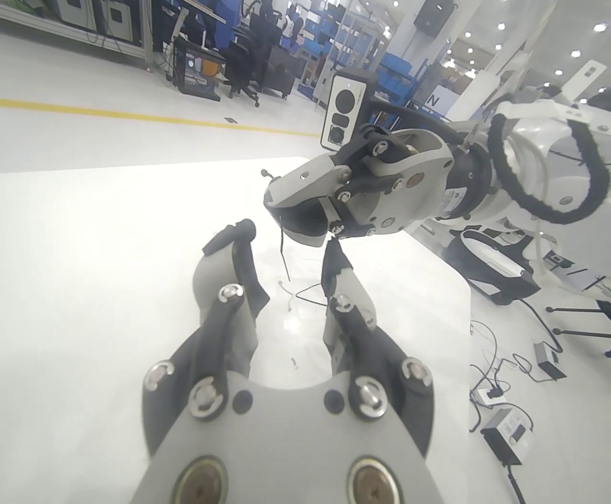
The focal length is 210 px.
please estimate depth for the point at (84, 153)
Use feet. Just the number. Answer: 4.0
Using depth, how far is the point at (416, 458) from the point at (125, 254), in feet? Just the number. Answer: 1.0
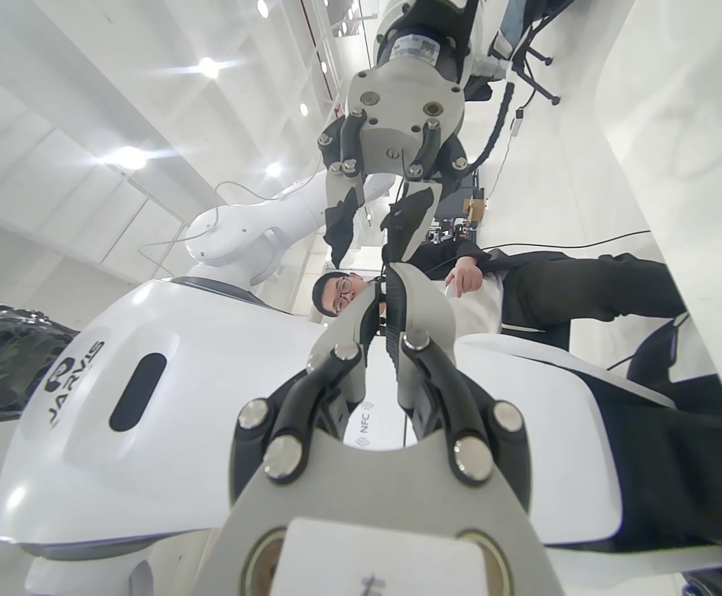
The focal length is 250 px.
please estimate depth for the point at (406, 401)
Use feet. Just the number. Answer: 0.3
Using depth, how far is the point at (484, 307) from the point at (541, 437), in feet? Just the number. Answer: 2.2
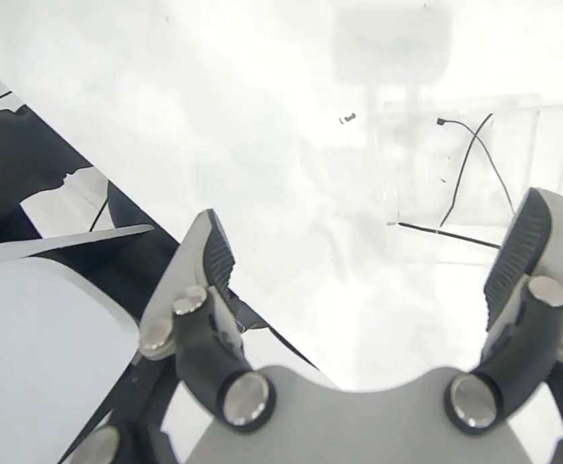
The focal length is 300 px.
please estimate depth for the point at (473, 267)
Use feet. Just the number. Answer: 0.7
Using depth, how far is the point at (255, 224) from the point at (277, 444), in feet? Just the number. Answer: 0.7
